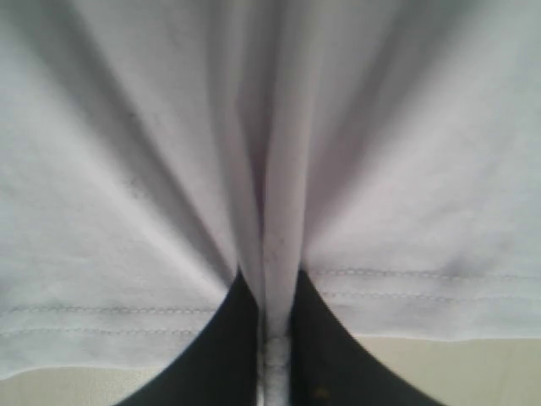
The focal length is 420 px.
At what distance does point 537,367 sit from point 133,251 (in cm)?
13.0

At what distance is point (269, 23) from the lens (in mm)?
96

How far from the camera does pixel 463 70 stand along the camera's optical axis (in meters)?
0.105

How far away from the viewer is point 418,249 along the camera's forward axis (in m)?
0.127

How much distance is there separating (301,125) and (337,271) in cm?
5.0

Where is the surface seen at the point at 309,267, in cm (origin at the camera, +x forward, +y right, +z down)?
(12.6, 1.2, 2.5)

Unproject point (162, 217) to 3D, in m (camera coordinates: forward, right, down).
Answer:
(0.115, -0.029, 0.009)

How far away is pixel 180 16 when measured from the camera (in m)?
0.095

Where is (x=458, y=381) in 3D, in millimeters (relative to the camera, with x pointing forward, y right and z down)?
(134, 60, 62)

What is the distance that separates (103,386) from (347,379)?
10.4 cm

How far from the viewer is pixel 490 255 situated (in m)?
0.130

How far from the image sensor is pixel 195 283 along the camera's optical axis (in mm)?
125

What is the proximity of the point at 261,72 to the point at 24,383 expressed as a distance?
0.125 m

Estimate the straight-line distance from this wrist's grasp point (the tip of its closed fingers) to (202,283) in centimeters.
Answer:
2.2

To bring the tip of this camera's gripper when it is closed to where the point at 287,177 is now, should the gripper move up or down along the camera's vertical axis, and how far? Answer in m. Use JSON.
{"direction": "up", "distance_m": 0.036}

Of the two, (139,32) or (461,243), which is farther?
(461,243)

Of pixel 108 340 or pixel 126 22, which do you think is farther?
pixel 108 340

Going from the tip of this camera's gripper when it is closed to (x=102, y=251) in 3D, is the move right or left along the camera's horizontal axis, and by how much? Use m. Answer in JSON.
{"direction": "left", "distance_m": 0.050}

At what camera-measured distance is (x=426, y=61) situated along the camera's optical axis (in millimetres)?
103

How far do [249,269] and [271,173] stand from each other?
28mm

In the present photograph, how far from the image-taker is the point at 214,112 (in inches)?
4.10

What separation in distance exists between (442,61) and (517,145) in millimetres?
34

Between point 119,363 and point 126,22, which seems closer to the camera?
point 126,22

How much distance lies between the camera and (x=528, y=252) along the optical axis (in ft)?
0.420

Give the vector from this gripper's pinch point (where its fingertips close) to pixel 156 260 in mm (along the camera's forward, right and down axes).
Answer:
(2, -34, -12)
